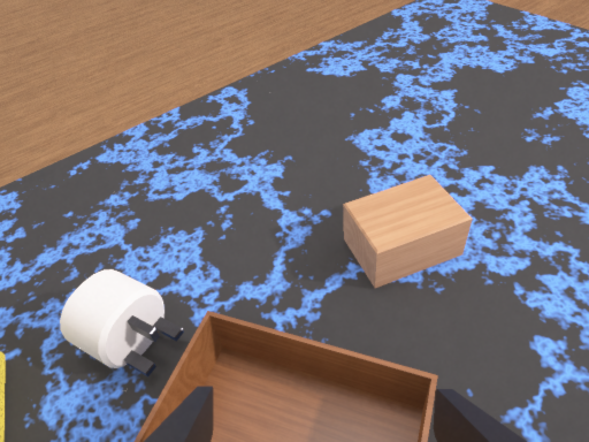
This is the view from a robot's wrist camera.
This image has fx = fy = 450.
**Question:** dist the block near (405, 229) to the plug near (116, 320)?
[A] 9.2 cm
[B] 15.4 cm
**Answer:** [B] 15.4 cm

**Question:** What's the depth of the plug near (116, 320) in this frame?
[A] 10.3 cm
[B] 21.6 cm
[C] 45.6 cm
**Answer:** [B] 21.6 cm

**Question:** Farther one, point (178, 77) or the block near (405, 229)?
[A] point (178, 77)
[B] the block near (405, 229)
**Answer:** [A] point (178, 77)

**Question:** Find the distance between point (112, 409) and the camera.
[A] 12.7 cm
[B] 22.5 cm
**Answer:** [B] 22.5 cm

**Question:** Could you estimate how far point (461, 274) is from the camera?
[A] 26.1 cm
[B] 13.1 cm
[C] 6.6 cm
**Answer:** [A] 26.1 cm

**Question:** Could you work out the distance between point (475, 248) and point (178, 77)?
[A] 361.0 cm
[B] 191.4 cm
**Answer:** [B] 191.4 cm

